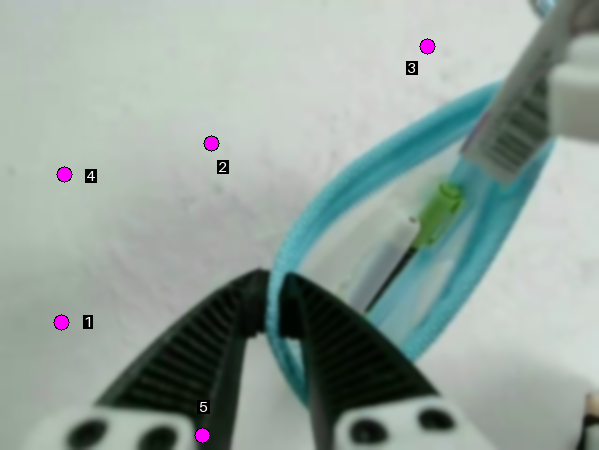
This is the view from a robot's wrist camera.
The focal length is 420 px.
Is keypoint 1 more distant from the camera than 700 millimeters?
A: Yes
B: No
B

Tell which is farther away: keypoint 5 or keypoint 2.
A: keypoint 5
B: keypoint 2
B

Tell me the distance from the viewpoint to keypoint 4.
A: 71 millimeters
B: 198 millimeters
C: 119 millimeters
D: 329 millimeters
D

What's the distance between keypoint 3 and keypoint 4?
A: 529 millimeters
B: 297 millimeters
B

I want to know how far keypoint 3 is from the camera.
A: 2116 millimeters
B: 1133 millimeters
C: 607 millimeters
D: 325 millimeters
D

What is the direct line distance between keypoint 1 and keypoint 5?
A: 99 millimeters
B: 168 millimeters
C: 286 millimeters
C

